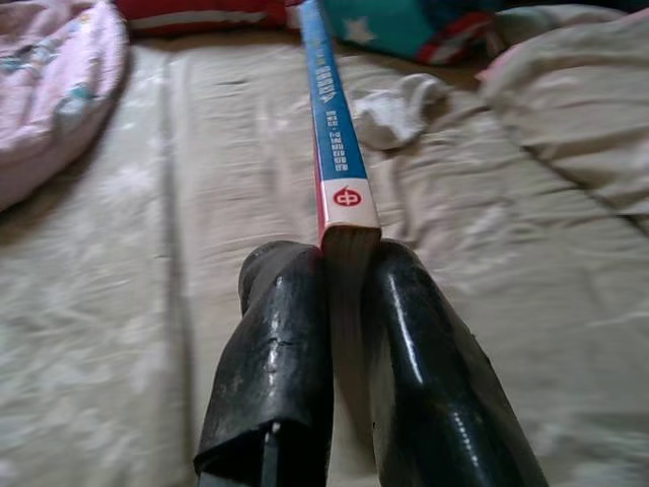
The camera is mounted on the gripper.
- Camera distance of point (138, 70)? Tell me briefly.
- Looking through the camera, point (138, 70) is about 81.8 centimetres away.
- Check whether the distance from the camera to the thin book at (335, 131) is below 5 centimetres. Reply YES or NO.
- NO
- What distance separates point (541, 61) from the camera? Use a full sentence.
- From the viewpoint of this photo, point (541, 61) is 55.4 centimetres away.
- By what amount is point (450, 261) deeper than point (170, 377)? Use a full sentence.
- Along the viewing axis, point (450, 261) lies beyond point (170, 377) by 9.0 centimetres.
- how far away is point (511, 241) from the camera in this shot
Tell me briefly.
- The camera sees point (511, 241) at a depth of 46.7 centimetres.
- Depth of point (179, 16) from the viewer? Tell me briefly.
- The z-distance from the camera to point (179, 16) is 88.7 centimetres.
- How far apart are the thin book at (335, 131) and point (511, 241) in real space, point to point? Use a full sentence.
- distance from the thin book at (335, 131) to point (511, 241) is roughly 42.3 centimetres
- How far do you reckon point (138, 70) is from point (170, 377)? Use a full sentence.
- Point (170, 377) lies at a distance from point (138, 70) of about 69.5 centimetres.
